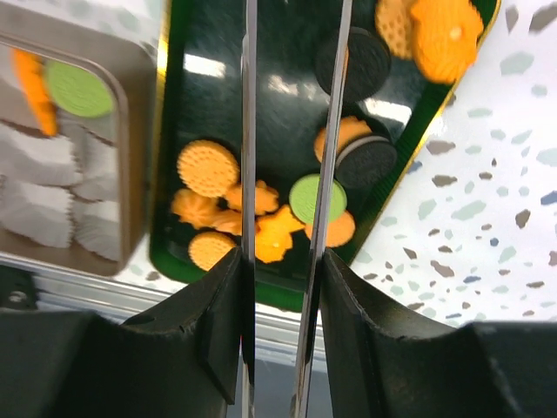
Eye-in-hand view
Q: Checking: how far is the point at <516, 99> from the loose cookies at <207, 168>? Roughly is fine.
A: 0.23 m
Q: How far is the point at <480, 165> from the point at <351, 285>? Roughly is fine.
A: 0.22 m
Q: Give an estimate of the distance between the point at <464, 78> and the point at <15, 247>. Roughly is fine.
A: 0.38 m
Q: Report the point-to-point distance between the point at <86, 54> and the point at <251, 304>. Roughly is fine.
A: 0.18 m
